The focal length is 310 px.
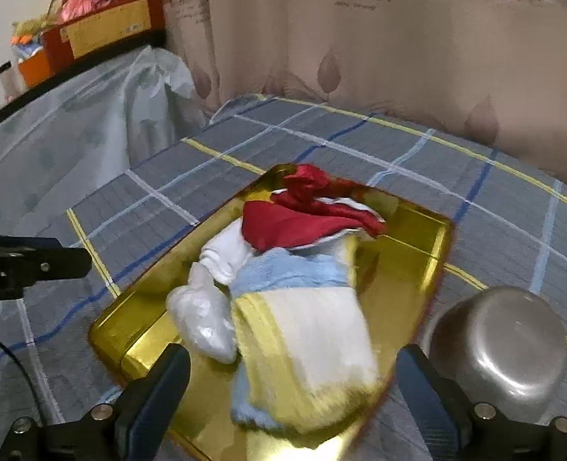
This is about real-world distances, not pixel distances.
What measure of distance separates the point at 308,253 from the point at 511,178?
326 millimetres

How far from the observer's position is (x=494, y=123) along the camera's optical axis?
34.4cm

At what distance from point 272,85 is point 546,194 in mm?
553

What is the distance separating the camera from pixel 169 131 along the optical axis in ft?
2.811

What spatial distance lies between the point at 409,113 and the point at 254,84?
1.097ft

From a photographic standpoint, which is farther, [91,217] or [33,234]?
[33,234]

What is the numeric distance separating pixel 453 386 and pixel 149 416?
3.51 inches

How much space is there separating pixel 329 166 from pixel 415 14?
0.867ft

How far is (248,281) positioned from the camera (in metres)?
0.177

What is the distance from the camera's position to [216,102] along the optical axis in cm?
62.3

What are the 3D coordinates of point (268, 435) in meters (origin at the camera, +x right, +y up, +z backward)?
(-0.010, -0.125, -0.161)

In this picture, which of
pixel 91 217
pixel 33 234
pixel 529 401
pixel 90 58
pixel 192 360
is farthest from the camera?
pixel 33 234

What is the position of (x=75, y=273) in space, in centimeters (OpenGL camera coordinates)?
(-12.7, -2.3, -15.6)

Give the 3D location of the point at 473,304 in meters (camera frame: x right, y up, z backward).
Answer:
(0.129, -0.047, -0.177)

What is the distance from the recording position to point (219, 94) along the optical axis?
606 mm

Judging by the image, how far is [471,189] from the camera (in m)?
0.323

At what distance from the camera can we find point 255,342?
0.144m

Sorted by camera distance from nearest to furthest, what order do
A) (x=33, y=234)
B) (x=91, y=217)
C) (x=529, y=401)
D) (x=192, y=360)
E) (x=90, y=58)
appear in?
(x=529, y=401) → (x=192, y=360) → (x=91, y=217) → (x=90, y=58) → (x=33, y=234)

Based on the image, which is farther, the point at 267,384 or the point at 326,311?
the point at 326,311

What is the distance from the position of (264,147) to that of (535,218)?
14.65 inches

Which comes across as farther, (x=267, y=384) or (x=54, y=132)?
(x=54, y=132)

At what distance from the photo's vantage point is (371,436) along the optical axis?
15.4cm

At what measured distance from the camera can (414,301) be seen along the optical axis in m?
0.223
